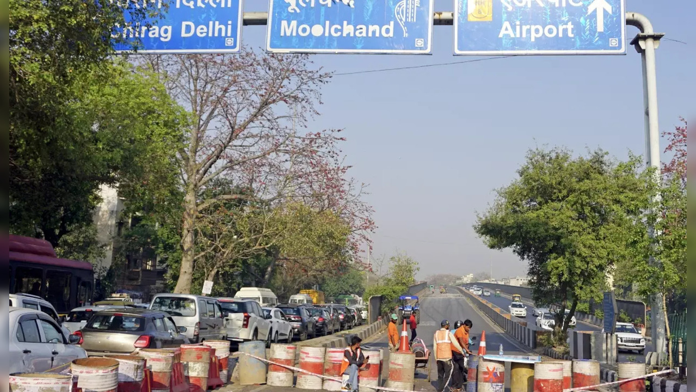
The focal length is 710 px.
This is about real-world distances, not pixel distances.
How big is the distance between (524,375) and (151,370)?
706 centimetres

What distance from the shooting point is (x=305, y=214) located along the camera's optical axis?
35.7 m

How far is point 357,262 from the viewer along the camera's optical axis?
4653 centimetres

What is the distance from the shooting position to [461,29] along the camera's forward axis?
12273 mm

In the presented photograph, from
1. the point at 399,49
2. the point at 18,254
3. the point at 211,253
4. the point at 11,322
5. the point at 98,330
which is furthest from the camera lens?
the point at 211,253

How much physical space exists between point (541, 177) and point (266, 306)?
13.7 metres

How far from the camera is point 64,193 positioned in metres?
24.4

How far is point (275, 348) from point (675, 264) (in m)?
8.08

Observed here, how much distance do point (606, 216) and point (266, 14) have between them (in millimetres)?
18754

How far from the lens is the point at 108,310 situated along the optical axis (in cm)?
1484

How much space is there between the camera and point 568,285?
28.5 m

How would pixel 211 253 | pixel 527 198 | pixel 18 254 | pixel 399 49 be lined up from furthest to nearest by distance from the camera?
pixel 211 253 → pixel 527 198 → pixel 18 254 → pixel 399 49

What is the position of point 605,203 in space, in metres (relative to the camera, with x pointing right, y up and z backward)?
(9.56, -0.27, -26.47)

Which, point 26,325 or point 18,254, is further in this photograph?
point 18,254

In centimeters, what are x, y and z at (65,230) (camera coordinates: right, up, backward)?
(-1219, -149, -3083)

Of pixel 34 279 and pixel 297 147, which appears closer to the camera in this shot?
pixel 34 279

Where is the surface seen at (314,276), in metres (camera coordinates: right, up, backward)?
(-2.74, -6.52, -58.00)

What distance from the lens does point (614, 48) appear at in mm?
12156

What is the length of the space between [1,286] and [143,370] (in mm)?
4920

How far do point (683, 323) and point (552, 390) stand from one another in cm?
504

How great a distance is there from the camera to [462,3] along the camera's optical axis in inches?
486

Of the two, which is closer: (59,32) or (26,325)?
(26,325)

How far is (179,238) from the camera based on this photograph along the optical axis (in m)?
42.3
